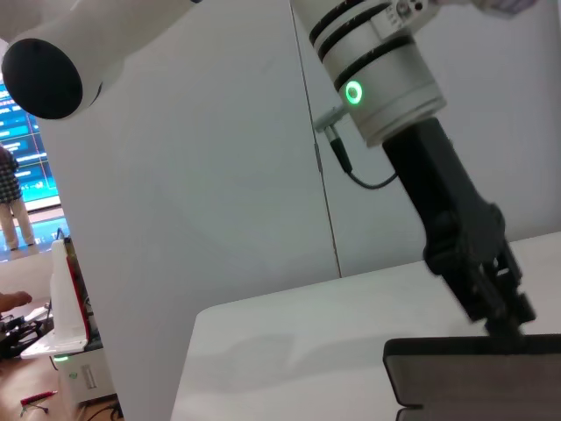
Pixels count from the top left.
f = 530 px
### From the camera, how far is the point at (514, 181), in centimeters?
80 cm.

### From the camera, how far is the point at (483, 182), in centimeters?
79 cm.

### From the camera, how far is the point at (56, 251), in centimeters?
198 cm.

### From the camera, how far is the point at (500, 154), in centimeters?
79 cm.

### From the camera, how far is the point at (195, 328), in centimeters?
71 cm.

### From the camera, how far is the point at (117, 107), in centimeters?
75 cm.

